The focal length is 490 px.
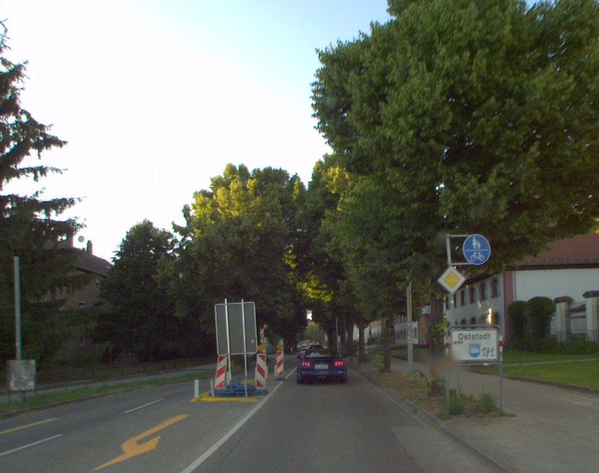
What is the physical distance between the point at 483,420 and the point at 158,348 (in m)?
41.9

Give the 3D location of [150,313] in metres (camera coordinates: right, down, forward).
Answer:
(-12.90, 6.67, 42.90)

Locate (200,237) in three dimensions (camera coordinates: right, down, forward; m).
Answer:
(-5.81, 0.18, 30.28)

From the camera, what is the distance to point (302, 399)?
13.0 meters

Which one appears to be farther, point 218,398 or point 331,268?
point 331,268

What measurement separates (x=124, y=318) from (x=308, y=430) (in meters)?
35.9

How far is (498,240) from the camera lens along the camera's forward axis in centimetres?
1026

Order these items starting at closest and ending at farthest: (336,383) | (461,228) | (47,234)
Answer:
(461,228), (336,383), (47,234)

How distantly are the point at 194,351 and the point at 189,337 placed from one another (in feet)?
5.06

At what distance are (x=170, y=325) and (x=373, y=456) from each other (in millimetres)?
37293

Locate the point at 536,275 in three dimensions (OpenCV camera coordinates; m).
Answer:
(19.17, 3.07, 38.83)

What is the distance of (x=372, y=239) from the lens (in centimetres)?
1290

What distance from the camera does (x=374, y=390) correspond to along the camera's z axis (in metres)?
14.7

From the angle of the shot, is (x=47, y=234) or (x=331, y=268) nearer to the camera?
(x=47, y=234)

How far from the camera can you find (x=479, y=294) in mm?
45470

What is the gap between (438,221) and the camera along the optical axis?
36.5 ft

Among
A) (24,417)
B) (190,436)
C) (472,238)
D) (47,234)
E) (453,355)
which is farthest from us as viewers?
(47,234)

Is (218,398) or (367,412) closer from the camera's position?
(367,412)

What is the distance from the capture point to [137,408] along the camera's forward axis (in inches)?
468

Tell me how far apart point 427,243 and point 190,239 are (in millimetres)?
23896

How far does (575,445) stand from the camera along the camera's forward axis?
577 cm

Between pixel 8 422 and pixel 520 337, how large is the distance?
3429 cm

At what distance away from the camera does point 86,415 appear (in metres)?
10.8
